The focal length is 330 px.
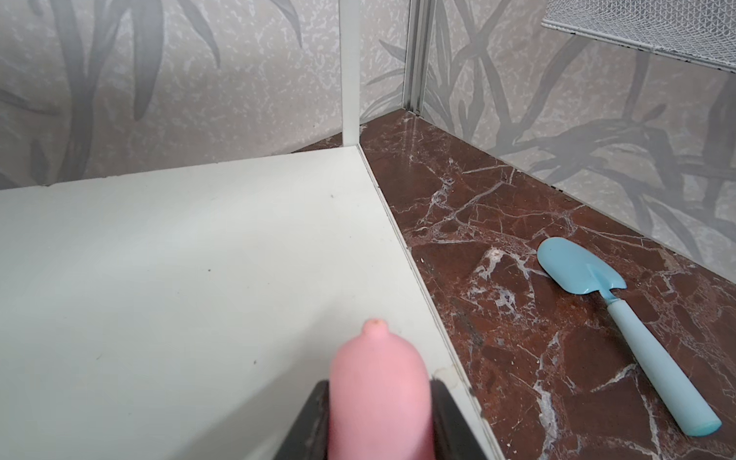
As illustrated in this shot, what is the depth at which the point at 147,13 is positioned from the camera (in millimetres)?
358

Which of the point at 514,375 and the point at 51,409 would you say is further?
the point at 514,375

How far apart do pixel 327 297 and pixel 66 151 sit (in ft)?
1.35

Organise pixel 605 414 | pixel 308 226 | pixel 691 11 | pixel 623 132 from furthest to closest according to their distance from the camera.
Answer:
1. pixel 623 132
2. pixel 691 11
3. pixel 605 414
4. pixel 308 226

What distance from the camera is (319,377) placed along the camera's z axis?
0.388ft

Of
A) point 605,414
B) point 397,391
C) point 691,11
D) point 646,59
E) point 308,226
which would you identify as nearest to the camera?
point 397,391

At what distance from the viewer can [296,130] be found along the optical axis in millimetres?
557

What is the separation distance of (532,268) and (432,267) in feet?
0.38

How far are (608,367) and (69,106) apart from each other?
0.59 m

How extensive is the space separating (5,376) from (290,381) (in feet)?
0.32

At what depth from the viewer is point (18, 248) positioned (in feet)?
0.52

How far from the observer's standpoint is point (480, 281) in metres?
0.35

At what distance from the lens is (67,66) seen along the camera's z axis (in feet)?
1.12

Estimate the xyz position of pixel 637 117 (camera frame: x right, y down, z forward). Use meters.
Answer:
(0.361, -0.141, 0.416)

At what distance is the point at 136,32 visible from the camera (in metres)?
0.36

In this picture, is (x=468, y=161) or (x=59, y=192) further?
(x=468, y=161)

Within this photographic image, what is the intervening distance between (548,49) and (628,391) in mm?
424

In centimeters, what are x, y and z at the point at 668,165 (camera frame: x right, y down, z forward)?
(39.8, -8.0, 41.3)

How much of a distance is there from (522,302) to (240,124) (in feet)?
1.44

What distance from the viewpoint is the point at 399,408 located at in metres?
0.08

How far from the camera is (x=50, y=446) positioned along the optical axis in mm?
105

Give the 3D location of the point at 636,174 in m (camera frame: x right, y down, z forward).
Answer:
(0.381, -0.074, 0.445)

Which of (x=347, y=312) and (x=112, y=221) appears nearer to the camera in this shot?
(x=347, y=312)
